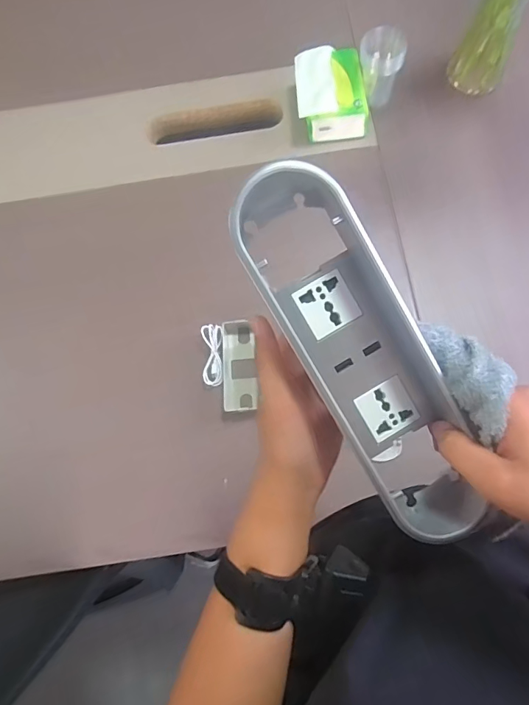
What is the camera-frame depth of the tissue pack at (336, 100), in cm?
79.7
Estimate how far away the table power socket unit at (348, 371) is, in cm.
28.7
